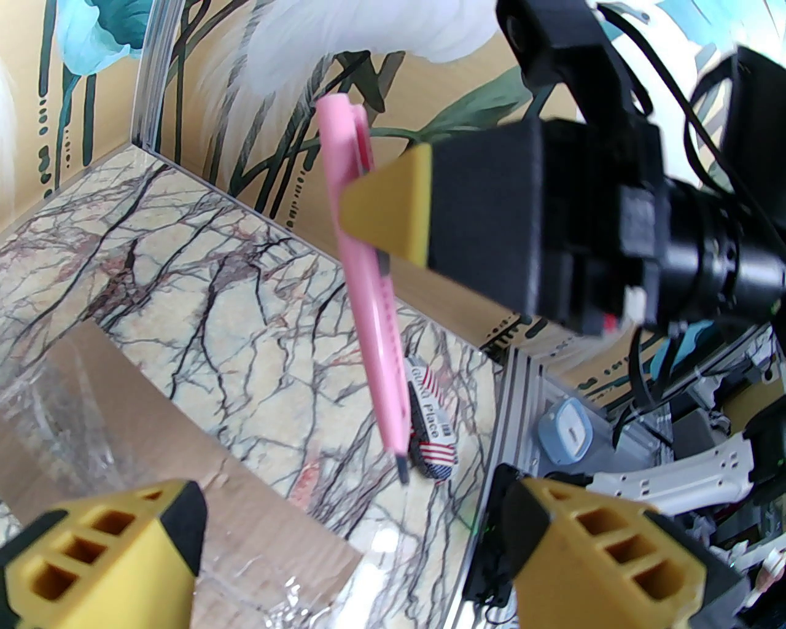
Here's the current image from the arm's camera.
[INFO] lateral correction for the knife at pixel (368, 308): right
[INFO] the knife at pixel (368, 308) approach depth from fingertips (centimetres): 7
